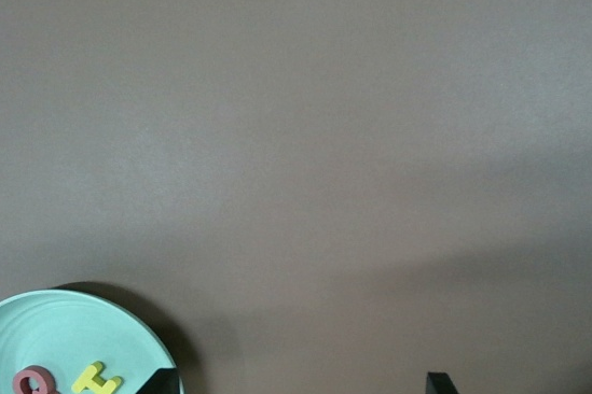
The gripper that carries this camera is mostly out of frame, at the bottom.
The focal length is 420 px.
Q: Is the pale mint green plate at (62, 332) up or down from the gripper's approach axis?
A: down
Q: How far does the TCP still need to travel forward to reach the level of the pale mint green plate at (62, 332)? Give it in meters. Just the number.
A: 0.189
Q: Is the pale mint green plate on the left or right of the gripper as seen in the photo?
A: left
